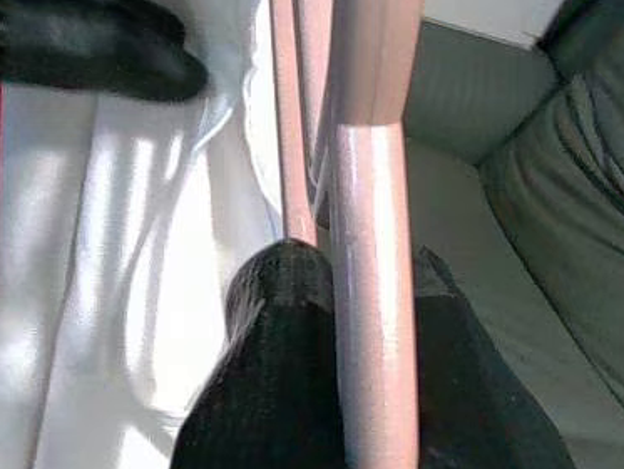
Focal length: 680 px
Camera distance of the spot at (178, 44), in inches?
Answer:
~8.6 inches.
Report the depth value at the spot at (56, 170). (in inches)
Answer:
~9.8 inches.
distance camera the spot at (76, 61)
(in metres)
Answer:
~0.206 metres.
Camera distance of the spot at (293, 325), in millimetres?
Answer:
~70 millimetres.
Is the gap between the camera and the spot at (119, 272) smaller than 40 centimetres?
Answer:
Yes.
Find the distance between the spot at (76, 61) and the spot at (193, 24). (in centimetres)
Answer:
~3.9 centimetres.
